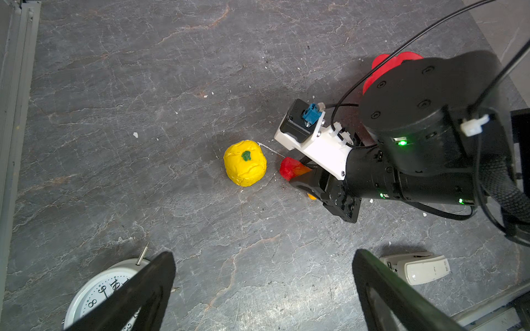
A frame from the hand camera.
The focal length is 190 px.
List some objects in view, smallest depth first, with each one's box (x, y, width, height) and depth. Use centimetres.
white plastic device: [460, 114, 29, 23], 11.7 cm
white round clock: [63, 254, 86, 77], 21.0 cm
white plastic device: [274, 111, 79, 69], 22.3 cm
yellow pumpkin: [224, 140, 43, 47], 25.8 cm
white plastic device: [380, 251, 71, 34], 28.1 cm

